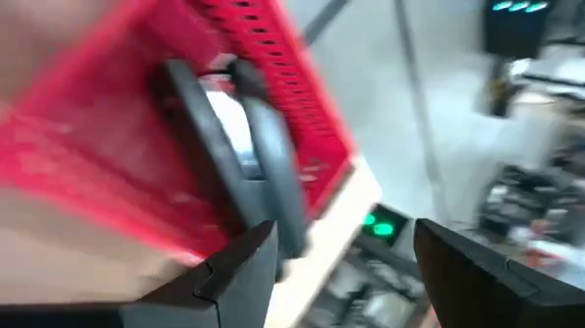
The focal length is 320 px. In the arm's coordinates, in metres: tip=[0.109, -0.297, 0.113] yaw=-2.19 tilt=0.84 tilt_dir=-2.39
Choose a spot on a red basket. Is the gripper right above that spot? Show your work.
Red basket: at (90, 155)
Spot straight below the gripper: (222, 162)
Offset right in the image ≈ -0.045 m
Offset up in the image ≈ 0.006 m
Image right, in the arm's axes = (cos(yaw), sin(yaw)) = (cos(-2.19), sin(-2.19)) = (-0.580, -0.814)
Image up, in the arm's axes = (-sin(yaw), cos(yaw)) = (0.814, -0.580)
Move = offset right · image right + offset up · image up = -0.045 · (-0.580, -0.814) + 0.006 · (0.814, -0.580) = (0.031, 0.033) m
Target = tip + move = (0.109, -0.297) + (0.031, 0.033) = (0.140, -0.264) m
Length of the move = √(0.031² + 0.033²) = 0.045 m
Lined up (within 0.02 m)? 0.045 ≥ 0.02, so no
